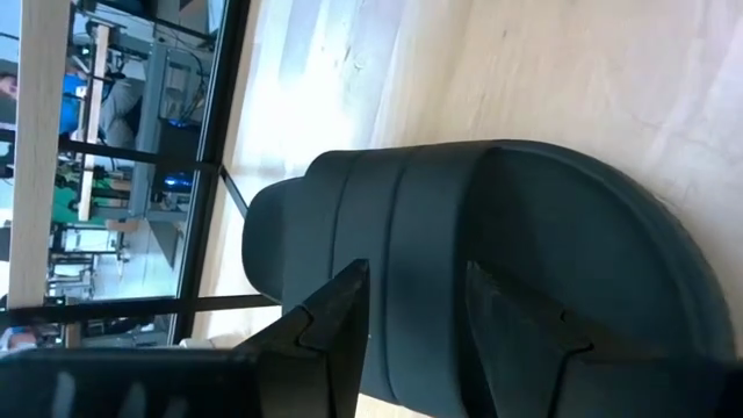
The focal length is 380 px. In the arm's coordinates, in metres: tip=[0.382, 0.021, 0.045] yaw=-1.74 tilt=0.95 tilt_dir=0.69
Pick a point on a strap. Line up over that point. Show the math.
Strap: pixel (419, 232)
Going straight down, the gripper lands at: (409, 278)
Error right in the picture ≈ 0.004 m
Error up in the picture ≈ 0.013 m
Picture right, in the arm's axes = (cos(yaw), sin(yaw)) = (cos(-1.74), sin(-1.74)) = (-0.168, -0.986)
Picture up, in the arm's axes = (-sin(yaw), cos(yaw)) = (0.986, -0.168)
Move = error right × picture right + error up × picture up = 0.004 × (-0.168, -0.986) + 0.013 × (0.986, -0.168) = (0.012, -0.006) m
Target = tip + move = (0.382, 0.021) + (0.012, -0.006) = (0.394, 0.015) m
Distance to move = √(0.012² + (-0.006)²) = 0.013 m
Lined up already (within 0.02 m)? 0.013 < 0.02, so yes
